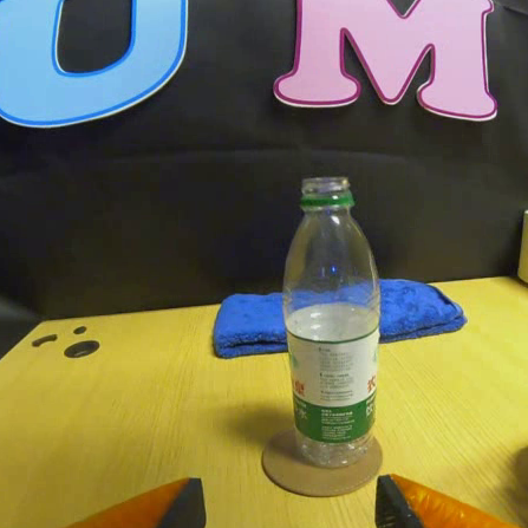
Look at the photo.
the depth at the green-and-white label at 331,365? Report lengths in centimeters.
22.6 cm

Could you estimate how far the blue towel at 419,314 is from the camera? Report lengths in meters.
0.491 m

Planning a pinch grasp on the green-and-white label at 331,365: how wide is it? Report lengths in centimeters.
5.3 cm

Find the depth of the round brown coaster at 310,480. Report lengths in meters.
0.262 m

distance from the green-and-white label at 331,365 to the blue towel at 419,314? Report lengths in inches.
11.9 in

